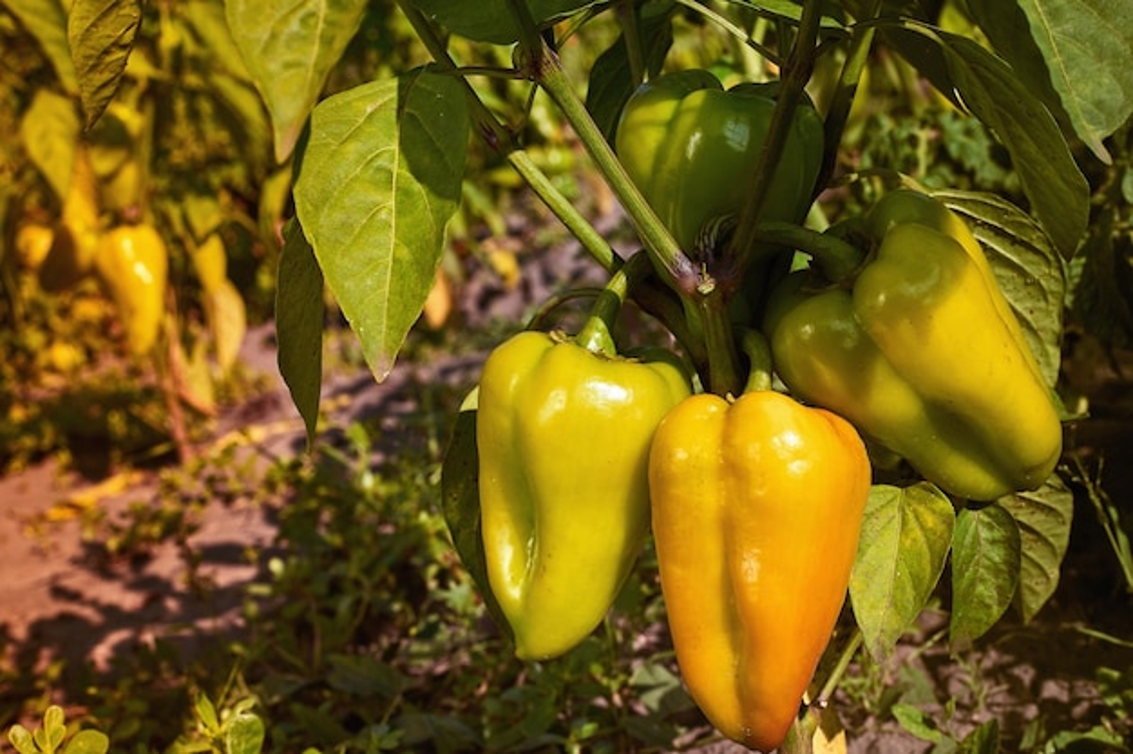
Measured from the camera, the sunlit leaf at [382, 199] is 55 centimetres away.
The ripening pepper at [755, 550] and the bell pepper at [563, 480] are 7 centimetres apart.
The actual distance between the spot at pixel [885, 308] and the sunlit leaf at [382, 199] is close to 16 centimetres.
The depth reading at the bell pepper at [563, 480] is 57 centimetres.
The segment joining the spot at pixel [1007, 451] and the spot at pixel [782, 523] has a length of 9 centimetres.
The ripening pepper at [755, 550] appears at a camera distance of 55 centimetres.
